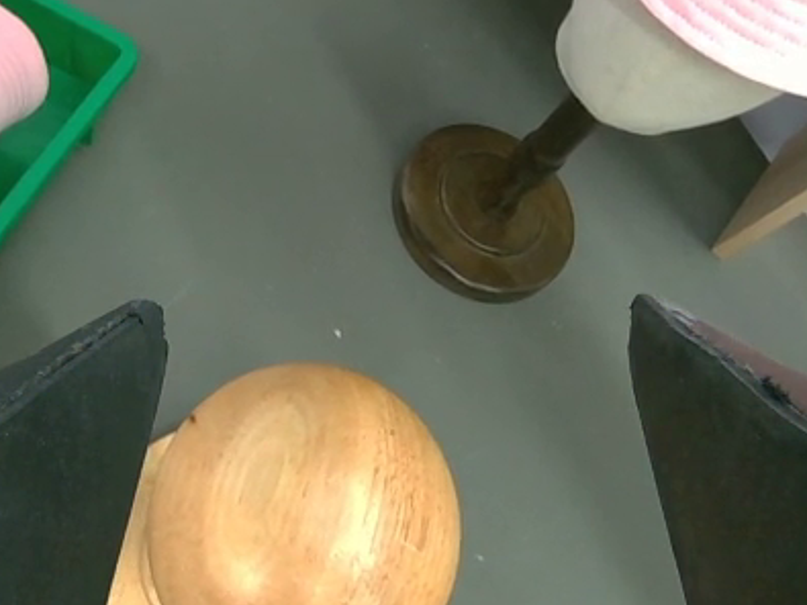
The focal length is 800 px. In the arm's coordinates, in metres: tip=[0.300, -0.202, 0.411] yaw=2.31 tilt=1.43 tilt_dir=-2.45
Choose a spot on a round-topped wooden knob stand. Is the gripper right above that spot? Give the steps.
Round-topped wooden knob stand: at (289, 561)
Spot straight below the gripper: (242, 495)
Gap right in the image ≈ 0.018 m
Gap up in the image ≈ -0.020 m
Image right, in the arm's axes = (cos(yaw), sin(yaw)) = (cos(2.31), sin(2.31)) = (-0.674, 0.739)
Image up, in the arm's axes = (-sin(yaw), cos(yaw)) = (-0.739, -0.674)
Move = gap right × image right + gap up × image up = 0.018 × (-0.674, 0.739) + (-0.020) × (-0.739, -0.674) = (0.003, 0.027) m
Target = tip + move = (0.300, -0.202) + (0.003, 0.027) = (0.303, -0.175) m
Distance to move = √(0.003² + 0.027²) = 0.027 m
Lined up (within 0.02 m)? 0.027 ≥ 0.02, so no
